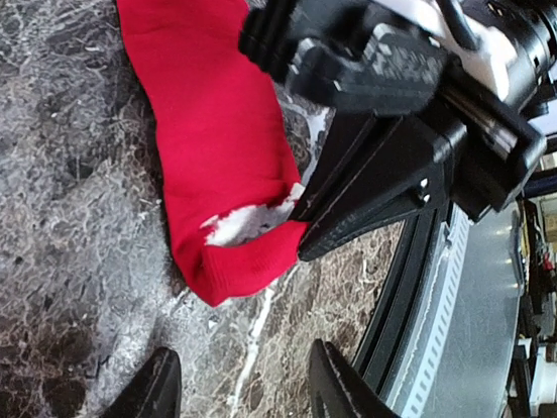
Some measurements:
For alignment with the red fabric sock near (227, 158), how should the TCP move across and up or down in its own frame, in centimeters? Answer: 0.7 centimeters left, 3.0 centimeters up
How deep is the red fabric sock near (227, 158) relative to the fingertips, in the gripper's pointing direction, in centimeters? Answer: 8.1 centimeters
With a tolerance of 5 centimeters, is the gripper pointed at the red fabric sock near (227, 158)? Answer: yes
